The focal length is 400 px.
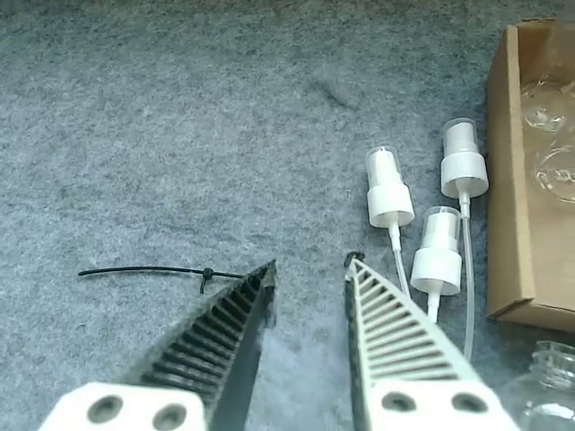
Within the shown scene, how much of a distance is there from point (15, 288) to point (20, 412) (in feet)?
0.223

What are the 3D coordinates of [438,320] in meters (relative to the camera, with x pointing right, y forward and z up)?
(0.075, 0.200, -0.052)

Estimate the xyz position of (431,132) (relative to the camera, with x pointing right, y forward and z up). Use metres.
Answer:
(0.086, 0.243, 0.049)

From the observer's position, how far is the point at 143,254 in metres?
0.233

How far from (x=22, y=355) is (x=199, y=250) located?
0.355ft

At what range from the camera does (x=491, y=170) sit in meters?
0.217

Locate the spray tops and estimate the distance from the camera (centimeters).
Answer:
[388,189], 21.1 centimeters

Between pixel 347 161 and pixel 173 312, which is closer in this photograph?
pixel 173 312

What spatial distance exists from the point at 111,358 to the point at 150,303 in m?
0.033

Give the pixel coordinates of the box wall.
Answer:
(508, 180)

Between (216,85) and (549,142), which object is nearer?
(549,142)

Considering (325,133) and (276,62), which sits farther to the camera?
(276,62)

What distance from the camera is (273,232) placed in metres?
0.229

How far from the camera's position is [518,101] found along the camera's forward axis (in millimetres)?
198

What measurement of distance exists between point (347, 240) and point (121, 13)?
0.832ft

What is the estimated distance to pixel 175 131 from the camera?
0.266 metres

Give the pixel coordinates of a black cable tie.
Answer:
[154,268]

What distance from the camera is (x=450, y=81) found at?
0.839 feet

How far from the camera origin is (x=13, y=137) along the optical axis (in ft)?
0.918

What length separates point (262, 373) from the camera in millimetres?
200
